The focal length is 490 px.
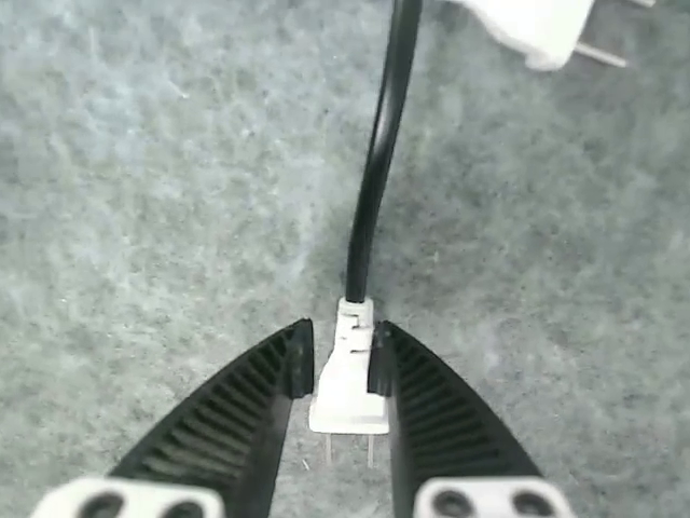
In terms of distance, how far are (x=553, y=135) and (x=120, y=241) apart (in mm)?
120

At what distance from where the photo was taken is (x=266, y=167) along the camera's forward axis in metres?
0.13

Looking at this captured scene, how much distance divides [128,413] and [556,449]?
13.7 centimetres

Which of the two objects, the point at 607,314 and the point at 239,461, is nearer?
the point at 239,461

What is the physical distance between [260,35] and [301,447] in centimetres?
12.5

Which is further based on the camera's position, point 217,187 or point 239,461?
point 217,187

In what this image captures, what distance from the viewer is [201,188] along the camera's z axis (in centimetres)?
13.2

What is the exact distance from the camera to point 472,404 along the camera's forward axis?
0.10 m

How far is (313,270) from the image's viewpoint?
138 mm

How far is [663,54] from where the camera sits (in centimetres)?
11.7

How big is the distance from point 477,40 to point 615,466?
140 mm

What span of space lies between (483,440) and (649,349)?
8.8 centimetres

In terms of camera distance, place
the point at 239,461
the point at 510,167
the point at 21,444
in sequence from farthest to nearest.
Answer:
the point at 21,444
the point at 510,167
the point at 239,461

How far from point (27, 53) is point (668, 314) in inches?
7.45

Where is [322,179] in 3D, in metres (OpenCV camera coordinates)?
(-0.005, -0.020, 0.130)

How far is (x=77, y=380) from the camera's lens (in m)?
0.15

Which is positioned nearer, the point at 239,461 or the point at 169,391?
the point at 239,461

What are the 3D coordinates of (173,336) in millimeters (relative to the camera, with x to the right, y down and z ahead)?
(-50, 25, 148)

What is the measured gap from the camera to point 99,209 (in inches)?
5.35

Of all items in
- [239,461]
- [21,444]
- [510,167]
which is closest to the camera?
[239,461]

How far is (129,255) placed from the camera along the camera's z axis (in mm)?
140

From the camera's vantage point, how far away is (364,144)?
12.7cm

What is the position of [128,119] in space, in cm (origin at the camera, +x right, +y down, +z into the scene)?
(-5.5, -3.5, 12.8)
